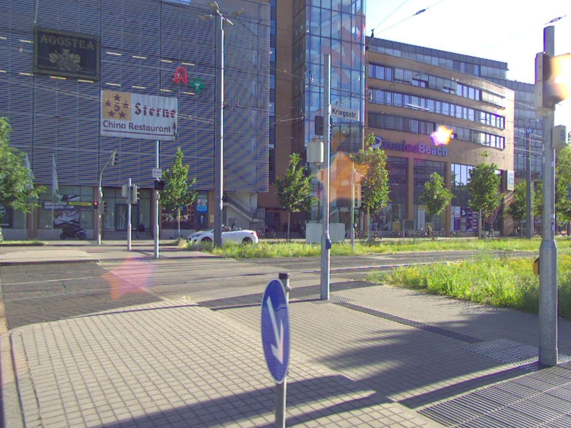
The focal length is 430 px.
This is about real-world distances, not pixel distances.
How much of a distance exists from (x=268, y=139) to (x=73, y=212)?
76.6ft

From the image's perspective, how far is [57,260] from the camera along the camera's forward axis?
46.0 feet

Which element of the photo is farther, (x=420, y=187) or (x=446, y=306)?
(x=420, y=187)

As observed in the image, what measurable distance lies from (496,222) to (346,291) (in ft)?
240

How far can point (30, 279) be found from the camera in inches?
387

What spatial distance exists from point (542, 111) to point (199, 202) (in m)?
39.3

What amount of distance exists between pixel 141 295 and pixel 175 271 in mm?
3918

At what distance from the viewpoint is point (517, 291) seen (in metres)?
7.51

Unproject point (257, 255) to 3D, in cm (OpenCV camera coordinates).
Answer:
(-118, 167, 1787)

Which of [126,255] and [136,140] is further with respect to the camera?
[136,140]

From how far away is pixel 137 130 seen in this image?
39.4 metres

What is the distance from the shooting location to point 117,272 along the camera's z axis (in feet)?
38.7

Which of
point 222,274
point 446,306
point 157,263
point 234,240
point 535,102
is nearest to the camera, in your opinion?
point 535,102

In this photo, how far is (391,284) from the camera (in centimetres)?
1024

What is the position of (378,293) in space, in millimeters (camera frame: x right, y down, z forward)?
(1845, 1525, 8721)

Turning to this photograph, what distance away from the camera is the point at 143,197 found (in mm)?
42362

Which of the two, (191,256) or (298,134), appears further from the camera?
(298,134)

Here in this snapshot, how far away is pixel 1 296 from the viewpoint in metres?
7.70

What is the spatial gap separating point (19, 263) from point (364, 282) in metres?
10.7

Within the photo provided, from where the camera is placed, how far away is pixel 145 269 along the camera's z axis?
40.7 ft

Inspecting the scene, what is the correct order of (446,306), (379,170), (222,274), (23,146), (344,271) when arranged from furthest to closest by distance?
(23,146)
(379,170)
(344,271)
(222,274)
(446,306)

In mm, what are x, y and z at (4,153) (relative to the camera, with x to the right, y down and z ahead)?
(-19237, -3982, 28456)

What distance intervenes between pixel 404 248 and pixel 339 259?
8.39m
